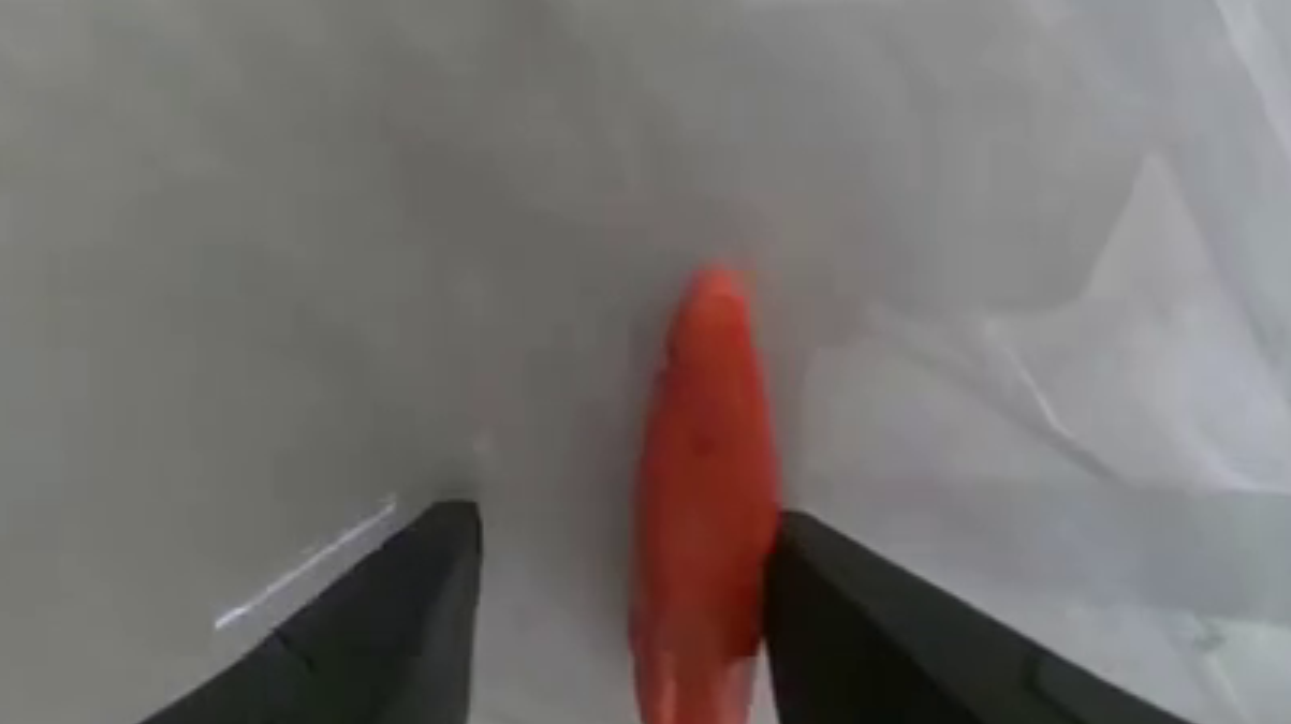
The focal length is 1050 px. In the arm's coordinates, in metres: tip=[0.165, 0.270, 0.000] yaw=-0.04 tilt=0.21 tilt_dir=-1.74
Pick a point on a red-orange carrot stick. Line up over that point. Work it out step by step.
Red-orange carrot stick: pixel (706, 522)
Where the gripper would land: (633, 546)
Gap right in the picture: about 0.006 m
Gap up in the picture: about 0.010 m
Picture right, in the arm's axes = (cos(yaw), sin(yaw)) = (cos(-0.04), sin(-0.04)) = (0.999, -0.040)
Picture up, in the arm's axes = (-sin(yaw), cos(yaw)) = (0.040, 0.999)
Move = gap right * picture right + gap up * picture up = 0.006 * (0.999, -0.040) + 0.010 * (0.040, 0.999) = (0.006, 0.010) m
New position = tip + move = (0.165, 0.270) + (0.006, 0.010) = (0.171, 0.280) m
Distance to move = sqrt(0.006^2 + 0.010^2) = 0.012 m
Lined up already (within 0.02 m)? 0.012 < 0.02, so yes
